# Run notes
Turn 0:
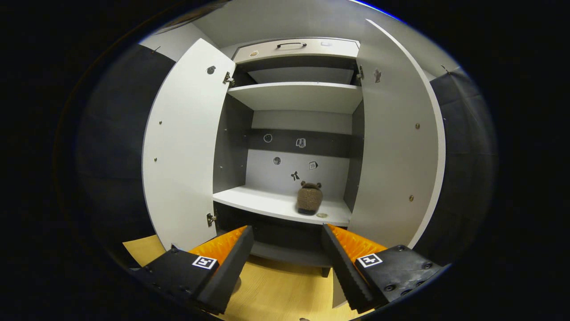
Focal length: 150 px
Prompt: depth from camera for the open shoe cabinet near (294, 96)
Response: 493 mm

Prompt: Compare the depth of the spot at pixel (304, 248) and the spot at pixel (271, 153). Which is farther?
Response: The spot at pixel (271, 153)

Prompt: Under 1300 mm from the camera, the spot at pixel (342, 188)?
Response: Yes

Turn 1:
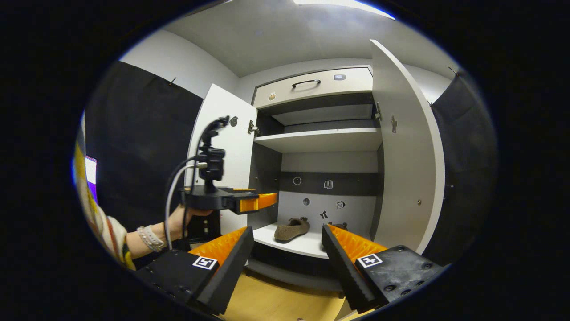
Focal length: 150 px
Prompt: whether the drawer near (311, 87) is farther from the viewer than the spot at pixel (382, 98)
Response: Yes

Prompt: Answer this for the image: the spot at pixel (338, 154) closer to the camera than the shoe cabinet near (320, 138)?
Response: No

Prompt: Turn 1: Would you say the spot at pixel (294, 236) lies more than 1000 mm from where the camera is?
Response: No

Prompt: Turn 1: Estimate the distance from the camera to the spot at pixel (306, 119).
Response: 717 mm

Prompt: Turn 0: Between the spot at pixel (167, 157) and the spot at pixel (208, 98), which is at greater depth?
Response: The spot at pixel (208, 98)

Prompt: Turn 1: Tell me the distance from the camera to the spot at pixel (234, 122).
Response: 480 mm

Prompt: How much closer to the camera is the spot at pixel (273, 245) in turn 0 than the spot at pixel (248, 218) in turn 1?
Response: 88 mm

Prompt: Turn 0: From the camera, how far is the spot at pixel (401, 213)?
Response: 130 mm

